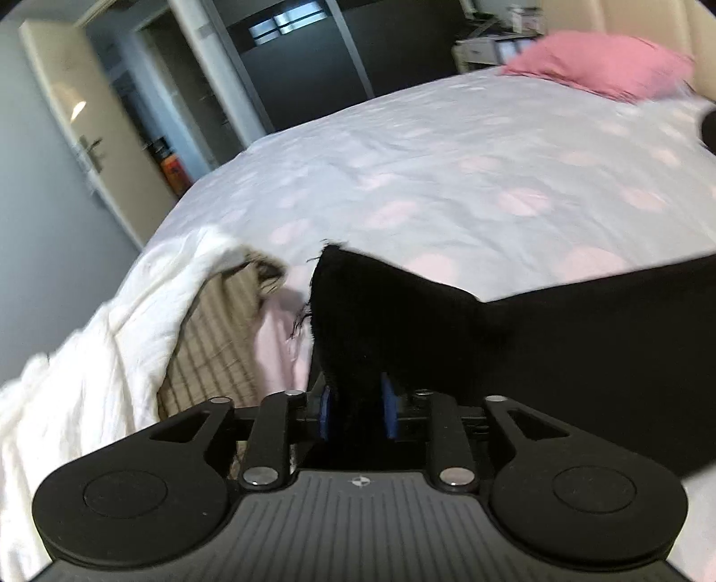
| the point at [588, 357] distance from viewpoint | 8 inches. |
| the pink pillow at [600, 65] distance from viewpoint | 24 inches. |
| the point at [339, 240] distance from viewpoint | 18 inches. |
| the point at [271, 311] distance from viewpoint | 12 inches. |
| the point at [377, 126] distance from viewpoint | 34 inches. |
| the point at [394, 111] distance from viewpoint | 37 inches. |
| the point at [246, 52] distance to camera | 68 inches. |
| distance the point at [271, 311] to the pink pillow at [600, 65] | 43 inches. |
